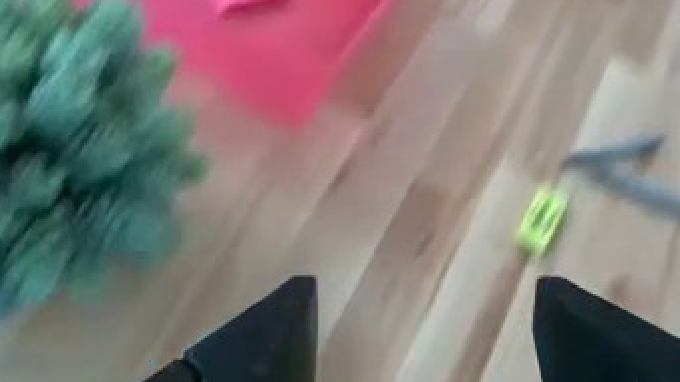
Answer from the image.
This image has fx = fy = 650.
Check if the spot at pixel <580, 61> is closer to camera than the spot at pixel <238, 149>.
no
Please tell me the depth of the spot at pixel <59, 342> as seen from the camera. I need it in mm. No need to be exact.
327 mm.
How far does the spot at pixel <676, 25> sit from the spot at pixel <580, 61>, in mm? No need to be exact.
I'd say 116 mm.
